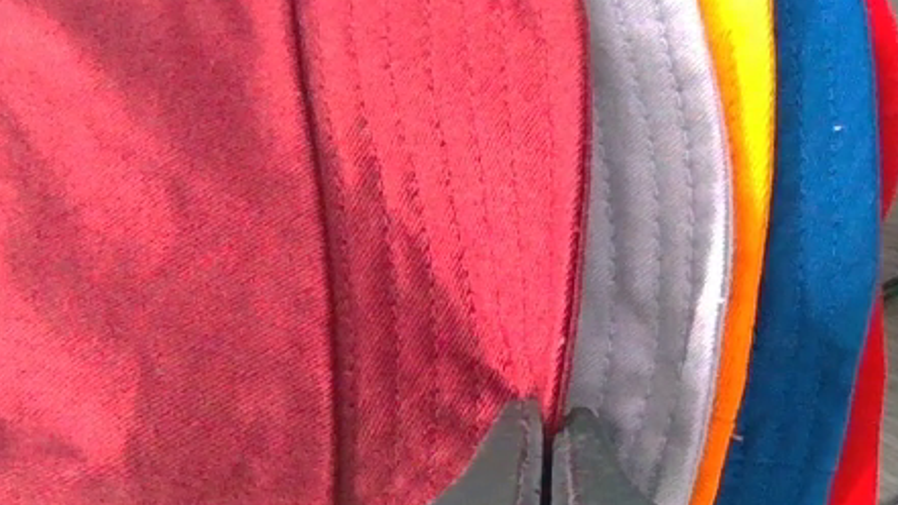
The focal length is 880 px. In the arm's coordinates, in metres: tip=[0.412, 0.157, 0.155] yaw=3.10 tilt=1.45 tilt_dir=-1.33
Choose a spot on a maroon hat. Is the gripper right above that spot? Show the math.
Maroon hat: at (198, 253)
Where the gripper would land: (545, 420)
Offset right in the picture ~ -0.013 m
Offset up in the picture ~ 0.025 m
Picture right, in the arm's axes = (cos(yaw), sin(yaw)) = (cos(3.10), sin(3.10)) = (-0.999, 0.042)
Picture up, in the arm's axes = (-sin(yaw), cos(yaw)) = (-0.042, -0.999)
Move = offset right * picture right + offset up * picture up = -0.013 * (-0.999, 0.042) + 0.025 * (-0.042, -0.999) = (0.012, -0.026) m
Goal = tip + move = (0.412, 0.157) + (0.012, -0.026) = (0.424, 0.131) m
Length of the move = sqrt(0.012**2 + (-0.026)**2) = 0.029 m
Lined up (within 0.02 m)? 0.029 >= 0.02, so no
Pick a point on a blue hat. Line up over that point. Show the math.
Blue hat: at (823, 231)
Where the gripper would land: (545, 420)
Offset right in the picture ~ 0.029 m
Offset up in the picture ~ 0.030 m
Picture right, in the arm's axes = (cos(yaw), sin(yaw)) = (cos(3.10), sin(3.10)) = (-0.999, 0.042)
Picture up, in the arm's axes = (-sin(yaw), cos(yaw)) = (-0.042, -0.999)
Move = offset right * picture right + offset up * picture up = 0.029 * (-0.999, 0.042) + 0.030 * (-0.042, -0.999) = (-0.030, -0.029) m
Goal = tip + move = (0.412, 0.157) + (-0.030, -0.029) = (0.382, 0.128) m
Length of the move = sqrt((-0.030)**2 + (-0.029)**2) = 0.042 m
Lined up before the move (within 0.02 m)? 0.042 >= 0.02, so no
